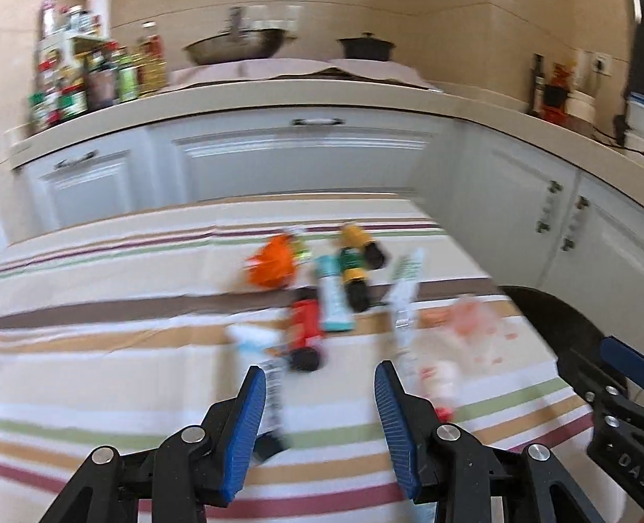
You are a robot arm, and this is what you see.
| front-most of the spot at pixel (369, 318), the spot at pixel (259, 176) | The spot at pixel (369, 318) |
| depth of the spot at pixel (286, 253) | 27.2 cm |
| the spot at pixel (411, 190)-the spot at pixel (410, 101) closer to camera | The spot at pixel (410, 101) |
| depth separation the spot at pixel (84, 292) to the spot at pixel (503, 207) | 41.5 cm |
